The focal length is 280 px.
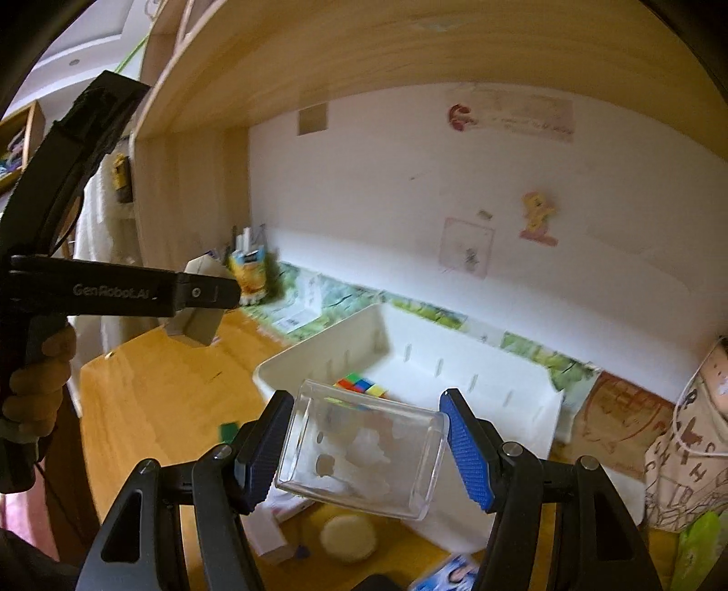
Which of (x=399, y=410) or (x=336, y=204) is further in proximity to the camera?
(x=336, y=204)

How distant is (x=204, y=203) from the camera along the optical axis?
0.53 meters

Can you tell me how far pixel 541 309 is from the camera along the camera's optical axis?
314 millimetres

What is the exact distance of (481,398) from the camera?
380mm

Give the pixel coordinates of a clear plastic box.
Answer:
(364, 449)

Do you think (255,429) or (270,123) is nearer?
(255,429)

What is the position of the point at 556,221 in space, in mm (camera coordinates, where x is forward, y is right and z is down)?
(263, 224, -119)

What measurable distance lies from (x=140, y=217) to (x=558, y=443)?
0.85 metres

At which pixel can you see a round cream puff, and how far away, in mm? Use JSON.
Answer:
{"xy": [347, 534], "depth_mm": 203}

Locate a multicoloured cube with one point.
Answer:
(361, 384)

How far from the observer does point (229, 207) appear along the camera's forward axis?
0.58m

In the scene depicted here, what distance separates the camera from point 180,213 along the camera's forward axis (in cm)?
49.1

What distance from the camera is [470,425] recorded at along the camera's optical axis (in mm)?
87

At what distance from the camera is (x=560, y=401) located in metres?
0.25

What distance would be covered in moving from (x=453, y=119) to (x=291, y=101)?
0.29 meters

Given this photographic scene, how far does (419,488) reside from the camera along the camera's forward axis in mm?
93

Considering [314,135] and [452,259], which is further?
[314,135]

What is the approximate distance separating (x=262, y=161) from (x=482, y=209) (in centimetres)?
50.9

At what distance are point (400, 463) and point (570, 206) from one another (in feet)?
1.07

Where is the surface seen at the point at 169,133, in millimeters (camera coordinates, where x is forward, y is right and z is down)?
(381, -424, -400)
